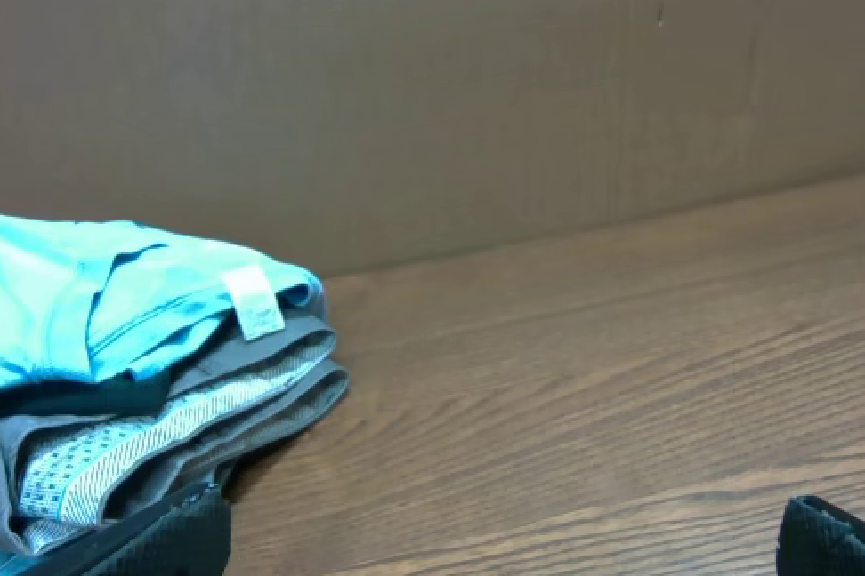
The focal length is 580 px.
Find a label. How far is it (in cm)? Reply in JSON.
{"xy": [248, 285], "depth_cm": 37.5}
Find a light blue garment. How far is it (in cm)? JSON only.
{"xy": [82, 301], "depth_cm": 30.8}
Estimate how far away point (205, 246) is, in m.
0.395
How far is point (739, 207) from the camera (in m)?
0.631
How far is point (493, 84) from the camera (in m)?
0.535
